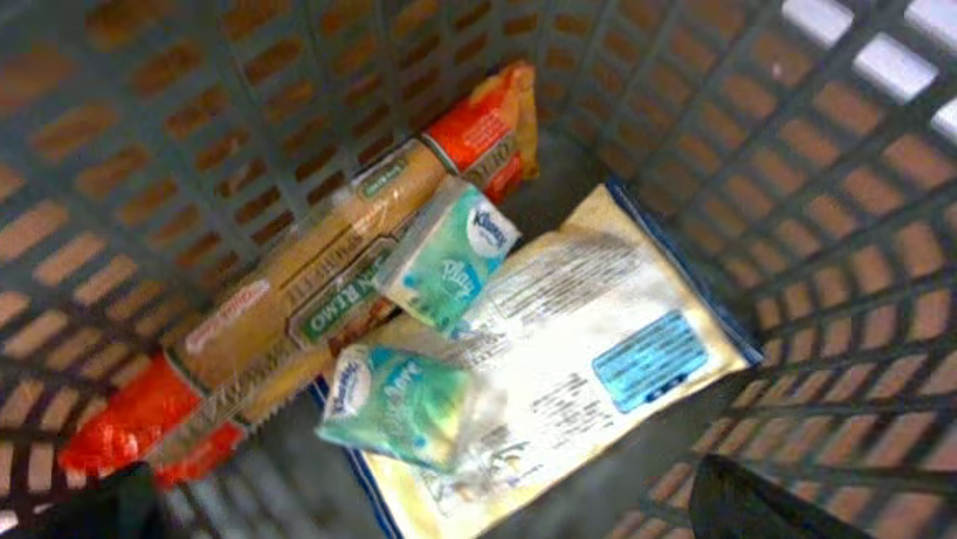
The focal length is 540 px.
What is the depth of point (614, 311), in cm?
30.6
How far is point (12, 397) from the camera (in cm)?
23.3
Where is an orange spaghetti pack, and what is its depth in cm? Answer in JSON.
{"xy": [301, 308], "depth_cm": 28.8}
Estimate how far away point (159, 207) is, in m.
0.223
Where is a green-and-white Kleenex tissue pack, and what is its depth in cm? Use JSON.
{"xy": [445, 262], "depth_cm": 28.7}
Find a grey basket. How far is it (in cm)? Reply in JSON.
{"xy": [133, 131], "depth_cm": 18.9}
